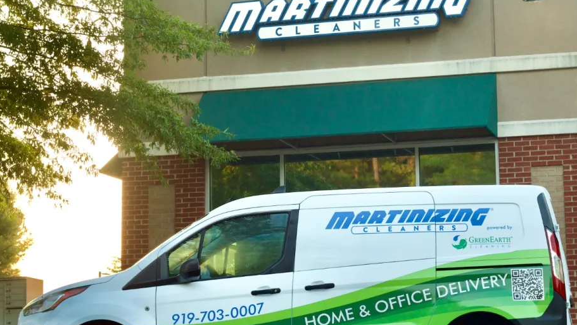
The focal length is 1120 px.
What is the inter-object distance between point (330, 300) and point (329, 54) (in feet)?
23.5

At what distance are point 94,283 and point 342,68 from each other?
23.0ft

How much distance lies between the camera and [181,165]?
1771 cm

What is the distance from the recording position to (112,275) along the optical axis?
37.0ft

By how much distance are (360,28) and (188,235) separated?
682 centimetres

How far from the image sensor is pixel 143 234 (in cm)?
1775

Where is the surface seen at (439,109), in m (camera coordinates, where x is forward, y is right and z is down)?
(15.97, 2.16, -0.76)

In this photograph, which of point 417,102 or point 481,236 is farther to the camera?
point 417,102

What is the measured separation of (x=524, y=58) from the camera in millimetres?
16390

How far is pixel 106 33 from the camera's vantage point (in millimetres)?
16300

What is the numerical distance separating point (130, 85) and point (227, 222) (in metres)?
6.03

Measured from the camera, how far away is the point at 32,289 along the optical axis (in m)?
16.2

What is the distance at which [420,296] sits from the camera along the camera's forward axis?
10.6m

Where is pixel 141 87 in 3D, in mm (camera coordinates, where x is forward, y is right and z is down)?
(16505, -2152, -1093)

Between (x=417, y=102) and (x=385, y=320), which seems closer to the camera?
(x=385, y=320)

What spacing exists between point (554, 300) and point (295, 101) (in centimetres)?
711

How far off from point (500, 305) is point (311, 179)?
23.1 ft

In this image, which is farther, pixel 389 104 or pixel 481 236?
pixel 389 104

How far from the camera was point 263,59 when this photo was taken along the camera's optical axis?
1748cm

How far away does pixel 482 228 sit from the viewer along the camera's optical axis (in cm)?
1066

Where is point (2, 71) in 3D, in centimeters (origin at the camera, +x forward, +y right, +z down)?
(1634, -412, -131)
